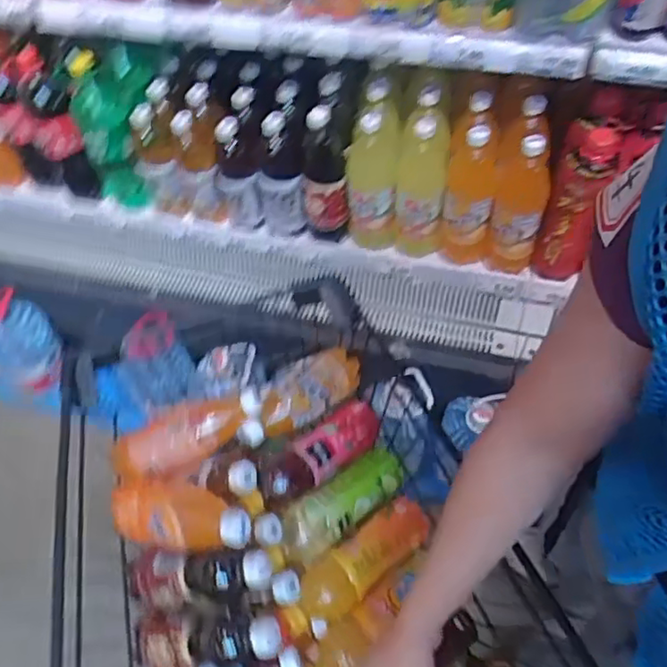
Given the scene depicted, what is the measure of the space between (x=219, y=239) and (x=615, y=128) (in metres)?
0.749

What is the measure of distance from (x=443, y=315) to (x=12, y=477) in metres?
1.235

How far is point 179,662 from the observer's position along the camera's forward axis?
68.6 centimetres

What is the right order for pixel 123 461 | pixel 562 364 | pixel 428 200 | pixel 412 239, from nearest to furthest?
pixel 562 364 < pixel 123 461 < pixel 428 200 < pixel 412 239

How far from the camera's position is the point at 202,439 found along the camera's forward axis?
774 mm

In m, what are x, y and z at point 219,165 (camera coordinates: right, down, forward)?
(-0.207, -0.304, 1.155)

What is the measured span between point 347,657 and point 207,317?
735mm

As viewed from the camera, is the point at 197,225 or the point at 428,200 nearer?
the point at 428,200

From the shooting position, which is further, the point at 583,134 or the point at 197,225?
the point at 197,225

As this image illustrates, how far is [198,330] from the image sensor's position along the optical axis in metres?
1.238

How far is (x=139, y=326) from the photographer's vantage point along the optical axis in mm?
1189

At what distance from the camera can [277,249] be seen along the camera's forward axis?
1266mm

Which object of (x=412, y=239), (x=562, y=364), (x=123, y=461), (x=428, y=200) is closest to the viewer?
(x=562, y=364)

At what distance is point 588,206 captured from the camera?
99.1 cm

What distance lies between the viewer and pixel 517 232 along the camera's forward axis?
105.7 cm

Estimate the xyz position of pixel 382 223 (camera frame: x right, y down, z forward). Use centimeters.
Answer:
(8.9, -20.0, 116.3)

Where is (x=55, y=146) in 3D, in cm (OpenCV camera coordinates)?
(-55.0, -37.1, 126.0)

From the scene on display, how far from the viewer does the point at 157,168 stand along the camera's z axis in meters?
1.181

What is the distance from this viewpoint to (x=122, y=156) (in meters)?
1.212

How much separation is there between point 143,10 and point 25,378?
90.0cm

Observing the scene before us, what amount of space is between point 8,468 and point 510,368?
1.315 meters

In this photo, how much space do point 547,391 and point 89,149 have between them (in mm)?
1104
